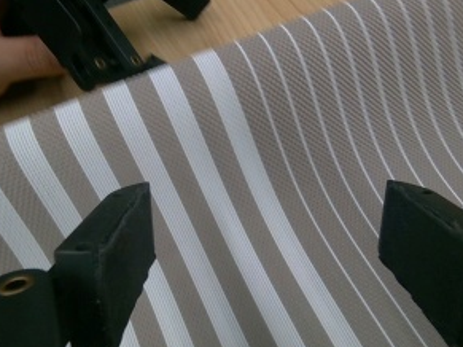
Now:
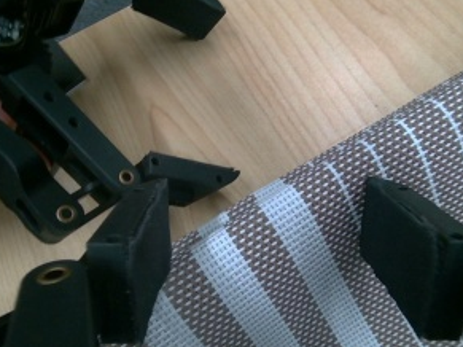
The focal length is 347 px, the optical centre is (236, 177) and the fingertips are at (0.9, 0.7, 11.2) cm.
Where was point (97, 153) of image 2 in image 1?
[120, 43]
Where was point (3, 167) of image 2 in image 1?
[71, 31]
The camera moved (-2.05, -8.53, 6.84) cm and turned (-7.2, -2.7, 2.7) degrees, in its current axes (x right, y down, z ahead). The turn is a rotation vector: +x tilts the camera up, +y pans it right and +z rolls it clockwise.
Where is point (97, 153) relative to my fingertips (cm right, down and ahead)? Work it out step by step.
Same point in image 1: (120, 43)
Lens distortion: small
Without the rotation = (120, 43) rotated by (7.2, 2.7, -2.7) degrees = (124, -2)
Parallax in y = -2 - 153 = -155 px
Pixels from centre = -2 - 177 = -179 px
Depth = (focal length · move down - pixels from centre · move ahead) / parallax = (347 · (-8.53) - (-179) · 6.84) / (-155) = (-2959.91 - (-1224.36)) / (-155) = -1735.55 / (-155) = 11.2 cm
Right of the camera = (x - centre x) · depth / focal length = (97 - 236) · 11.2 / 347 = -4.5 cm
Down from the camera = (y - centre y) · depth / focal length = (153 - 177) · 11.2 / 347 = -0.8 cm
From the fingertips = (right, down, depth) - fingertips = (-4.5, -0.8, 11.2) - (0.9, 0.7, 11.2) = (-5.4, -1.5, 0.0) cm
Would the fingertips close on that exact spot? no
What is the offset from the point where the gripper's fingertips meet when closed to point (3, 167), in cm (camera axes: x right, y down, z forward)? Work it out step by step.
Same point in image 1: (71, 31)
Lens distortion: small
Without the rotation = (71, 31) rotated by (7.2, 2.7, -2.7) degrees = (73, -11)
Parallax in y = -11 - 167 = -178 px
Pixels from centre = -11 - 177 = -188 px
Depth = (focal length · move down - pixels from centre · move ahead) / parallax = (347 · (-8.53) - (-188) · 6.84) / (-178) = (-2959.91 - (-1285.92)) / (-178) = -1673.99 / (-178) = 9.4 cm
Right of the camera = (x - centre x) · depth / focal length = (3 - 236) · 9.4 / 347 = -6.3 cm
Down from the camera = (y - centre y) · depth / focal length = (167 - 177) · 9.4 / 347 = -0.3 cm
From the fingertips = (right, down, depth) - fingertips = (-6.3, -0.3, 9.4) - (0.9, 0.7, 11.2) = (-7.2, -1.0, -1.8) cm
Would the fingertips close on that exact spot? no
